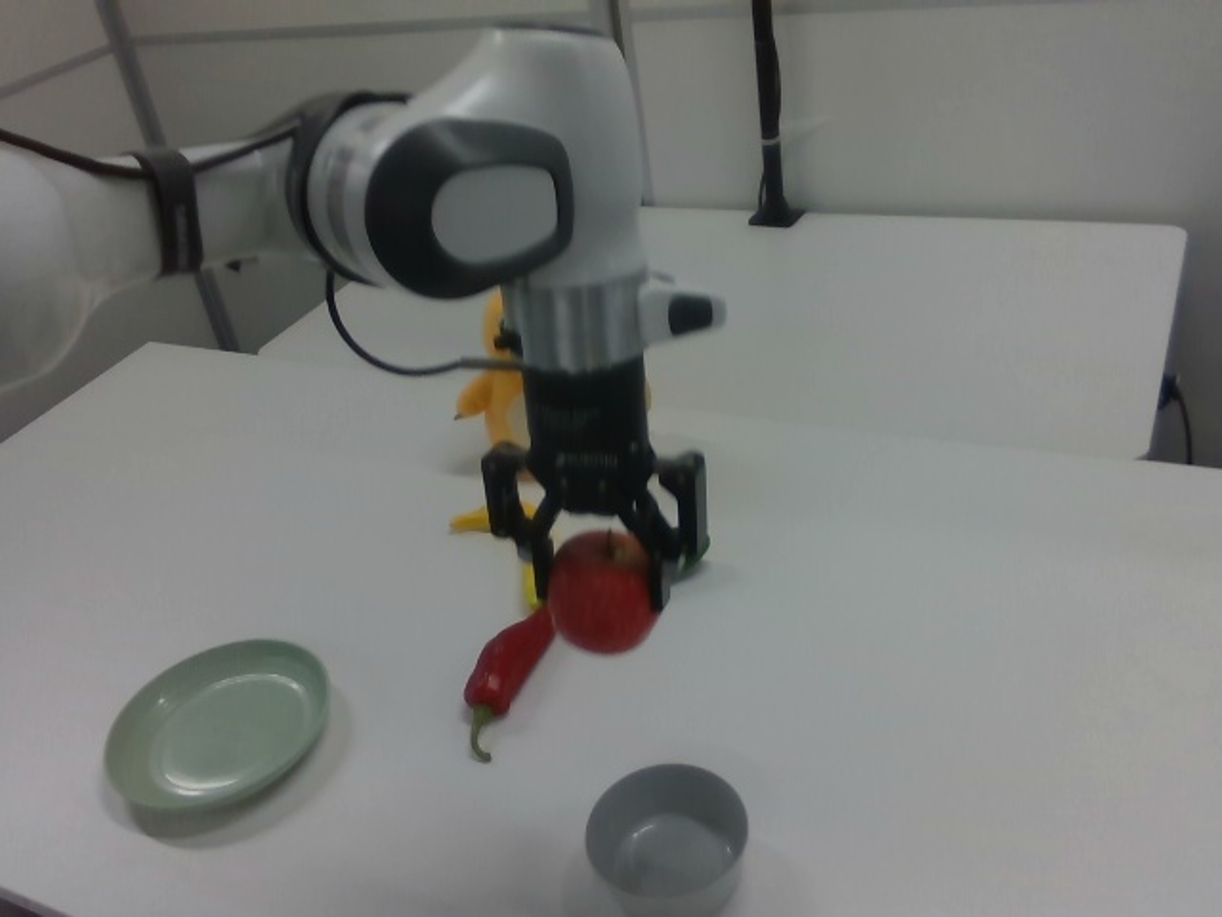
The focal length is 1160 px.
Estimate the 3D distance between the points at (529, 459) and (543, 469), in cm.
1.0
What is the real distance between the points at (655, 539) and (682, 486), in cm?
4.3
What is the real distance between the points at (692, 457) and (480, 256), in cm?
20.0
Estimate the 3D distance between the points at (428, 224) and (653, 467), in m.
0.220
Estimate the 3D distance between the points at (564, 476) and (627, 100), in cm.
22.5
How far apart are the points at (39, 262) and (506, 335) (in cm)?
26.6
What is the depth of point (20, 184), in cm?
47.4
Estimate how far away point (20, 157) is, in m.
0.494
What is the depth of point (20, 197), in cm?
47.0
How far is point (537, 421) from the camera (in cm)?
68.8
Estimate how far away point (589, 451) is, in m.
0.682
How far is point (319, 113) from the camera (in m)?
0.649
